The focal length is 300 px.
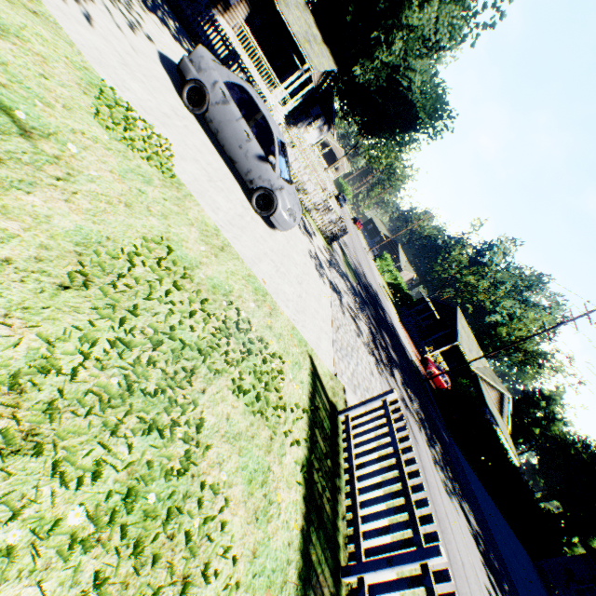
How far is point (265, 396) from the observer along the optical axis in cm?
421

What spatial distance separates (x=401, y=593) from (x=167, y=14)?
695 inches

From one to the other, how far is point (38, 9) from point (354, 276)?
1694 cm

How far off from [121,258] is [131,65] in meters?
5.34

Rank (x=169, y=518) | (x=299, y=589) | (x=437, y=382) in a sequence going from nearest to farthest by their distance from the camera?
(x=169, y=518), (x=299, y=589), (x=437, y=382)

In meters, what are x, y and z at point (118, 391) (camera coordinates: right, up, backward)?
(-1.44, -0.75, -2.39)

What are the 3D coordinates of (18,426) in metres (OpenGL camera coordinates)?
(-1.73, -0.79, -1.84)

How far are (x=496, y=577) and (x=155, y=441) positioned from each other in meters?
15.4

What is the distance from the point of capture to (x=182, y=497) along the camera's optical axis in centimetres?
250

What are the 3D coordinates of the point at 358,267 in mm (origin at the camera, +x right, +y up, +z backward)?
(5261, 2610, -25703)

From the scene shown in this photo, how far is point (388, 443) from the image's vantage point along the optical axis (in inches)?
192

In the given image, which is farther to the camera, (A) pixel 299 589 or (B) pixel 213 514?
(A) pixel 299 589

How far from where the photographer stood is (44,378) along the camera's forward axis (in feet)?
6.84

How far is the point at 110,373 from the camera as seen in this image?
2502mm

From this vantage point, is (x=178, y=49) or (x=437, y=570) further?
(x=178, y=49)

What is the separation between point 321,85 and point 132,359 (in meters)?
33.9

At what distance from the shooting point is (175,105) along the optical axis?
7.03m

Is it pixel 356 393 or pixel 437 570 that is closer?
pixel 437 570

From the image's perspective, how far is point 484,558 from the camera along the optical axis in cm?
1112

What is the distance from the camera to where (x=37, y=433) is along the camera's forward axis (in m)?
1.91

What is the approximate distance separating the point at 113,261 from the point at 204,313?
3.90 feet

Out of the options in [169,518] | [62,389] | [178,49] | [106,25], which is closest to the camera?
[62,389]

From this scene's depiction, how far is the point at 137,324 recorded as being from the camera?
289 cm
